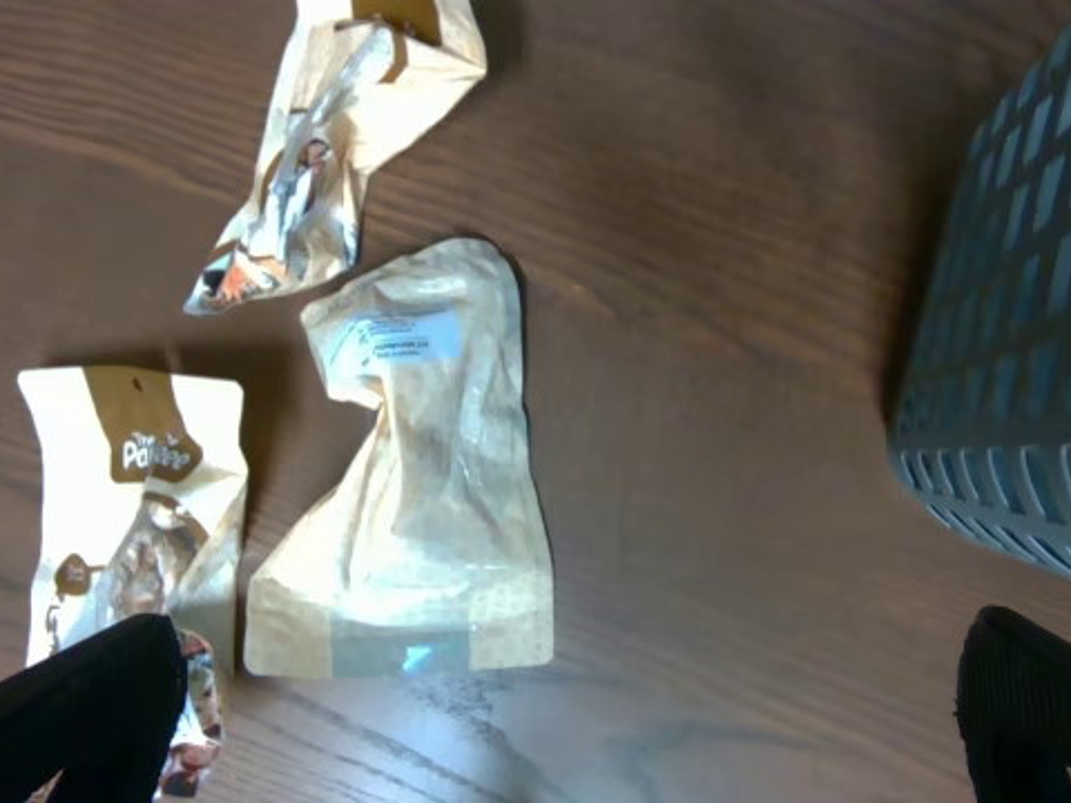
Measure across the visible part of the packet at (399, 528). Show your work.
Actual size ≈ 21.2 cm
Opposite edges: (399, 259), (399, 674)
Apparent size = 674 - 259 = 415 px
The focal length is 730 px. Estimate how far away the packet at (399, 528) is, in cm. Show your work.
Depth = focal length × actual size / apparent size = 730 × 21.2 / 415 = 37.3 cm
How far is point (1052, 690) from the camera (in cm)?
7.4
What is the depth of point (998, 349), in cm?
25.8
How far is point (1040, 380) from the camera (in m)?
0.22
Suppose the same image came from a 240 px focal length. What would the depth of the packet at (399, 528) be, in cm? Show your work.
Depth = focal length × actual size / apparent size = 240 × 21.2 / 415 = 12.3 cm
